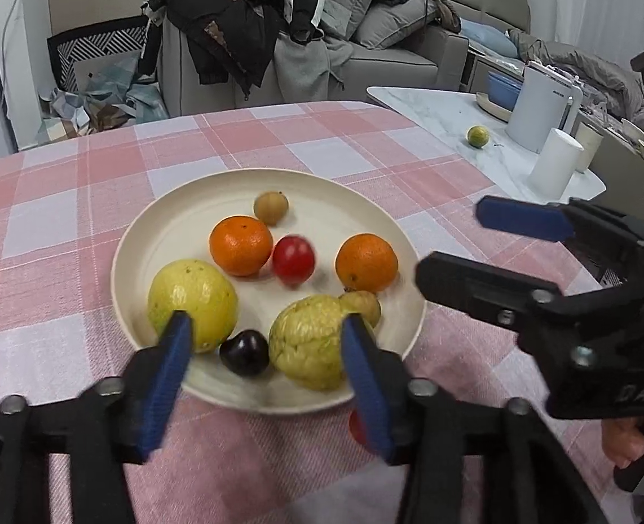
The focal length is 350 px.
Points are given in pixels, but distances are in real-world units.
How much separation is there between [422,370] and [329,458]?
0.078 meters

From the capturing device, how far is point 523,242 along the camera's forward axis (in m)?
0.313

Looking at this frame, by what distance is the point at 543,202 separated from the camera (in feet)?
1.903

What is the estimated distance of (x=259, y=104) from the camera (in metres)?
1.028

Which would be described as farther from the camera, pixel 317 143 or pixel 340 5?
pixel 340 5

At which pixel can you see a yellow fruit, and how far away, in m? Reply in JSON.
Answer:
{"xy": [197, 299], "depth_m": 0.153}

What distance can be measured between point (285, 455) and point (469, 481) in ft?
0.343

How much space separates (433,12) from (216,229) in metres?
1.641

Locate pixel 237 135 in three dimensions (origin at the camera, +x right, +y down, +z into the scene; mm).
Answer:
(-93, -141, 361)

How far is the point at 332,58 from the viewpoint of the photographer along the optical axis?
1072 mm

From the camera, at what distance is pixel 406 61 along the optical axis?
125.8 centimetres

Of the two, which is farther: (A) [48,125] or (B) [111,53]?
(B) [111,53]

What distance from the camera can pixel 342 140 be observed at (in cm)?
38.8

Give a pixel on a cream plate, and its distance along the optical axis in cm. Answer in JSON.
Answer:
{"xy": [186, 214], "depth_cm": 24.1}

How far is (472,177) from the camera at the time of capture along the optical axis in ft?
1.263

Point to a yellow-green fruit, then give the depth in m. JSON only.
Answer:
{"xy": [304, 341], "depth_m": 0.152}

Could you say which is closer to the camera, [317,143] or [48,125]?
[317,143]

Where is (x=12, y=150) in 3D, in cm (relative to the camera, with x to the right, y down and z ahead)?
(-109.1, -37.9, 82.0)

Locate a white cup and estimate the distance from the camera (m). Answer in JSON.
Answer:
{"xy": [555, 161], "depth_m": 0.563}

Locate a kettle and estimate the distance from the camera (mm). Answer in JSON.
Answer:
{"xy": [538, 107], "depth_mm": 706}

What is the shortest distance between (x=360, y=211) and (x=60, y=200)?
0.861ft

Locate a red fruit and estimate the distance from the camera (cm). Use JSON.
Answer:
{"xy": [293, 260], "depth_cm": 20.4}

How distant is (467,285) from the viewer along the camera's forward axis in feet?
0.384
